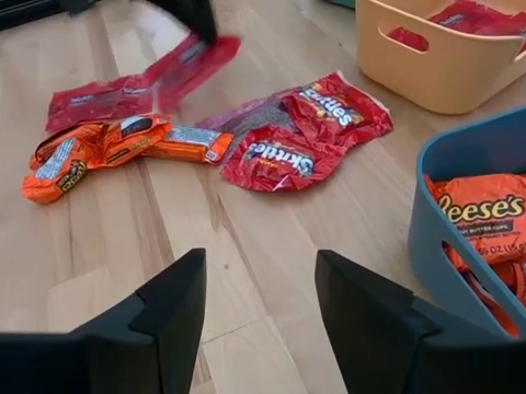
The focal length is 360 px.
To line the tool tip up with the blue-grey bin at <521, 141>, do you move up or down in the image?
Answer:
up
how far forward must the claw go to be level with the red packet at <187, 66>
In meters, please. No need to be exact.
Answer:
0.26 m
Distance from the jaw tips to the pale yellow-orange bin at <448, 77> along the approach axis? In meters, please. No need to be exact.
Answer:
0.19 m
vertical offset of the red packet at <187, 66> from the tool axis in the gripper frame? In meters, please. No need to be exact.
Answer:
0.06 m up
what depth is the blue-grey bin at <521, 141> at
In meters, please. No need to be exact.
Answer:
0.21 m
